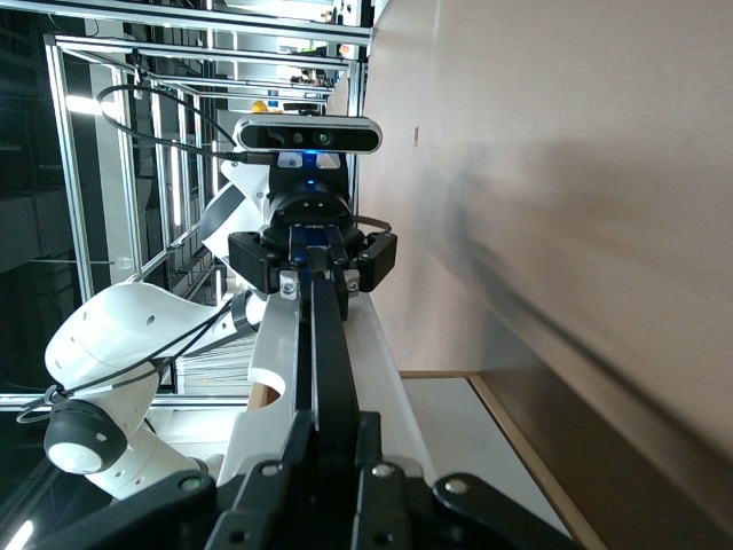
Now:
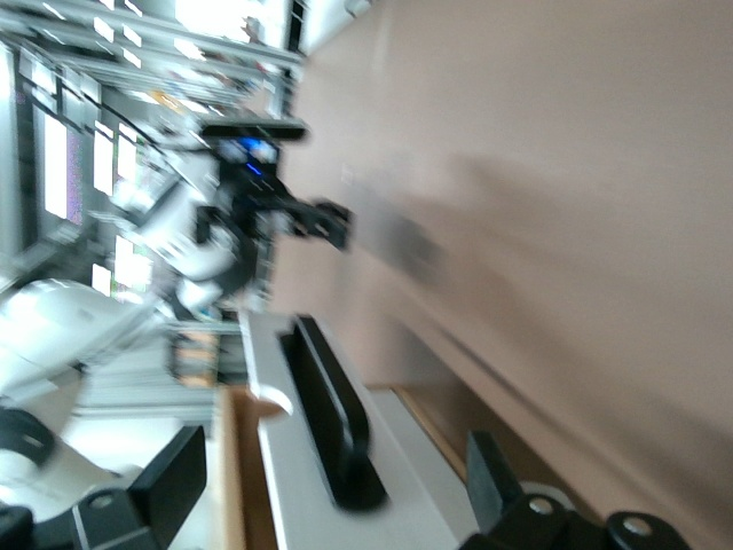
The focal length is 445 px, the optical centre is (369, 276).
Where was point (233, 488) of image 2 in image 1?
hidden
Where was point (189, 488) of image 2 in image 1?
on the gripper
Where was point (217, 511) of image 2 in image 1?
hidden
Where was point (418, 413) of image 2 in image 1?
[496, 406]
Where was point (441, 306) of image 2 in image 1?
[520, 266]
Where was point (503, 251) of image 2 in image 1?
[600, 172]
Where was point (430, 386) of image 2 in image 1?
[510, 372]
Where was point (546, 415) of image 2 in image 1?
[682, 412]
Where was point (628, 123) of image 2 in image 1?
out of view
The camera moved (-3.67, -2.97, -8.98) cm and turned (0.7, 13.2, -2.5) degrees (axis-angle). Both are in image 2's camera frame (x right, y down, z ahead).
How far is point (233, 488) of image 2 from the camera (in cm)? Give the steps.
Same point in image 1: hidden, so can't triangulate
Depth: about 31.3 cm
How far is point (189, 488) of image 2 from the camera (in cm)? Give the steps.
Same point in image 1: it moves with the camera, so can't triangulate
Depth: about 13.6 cm
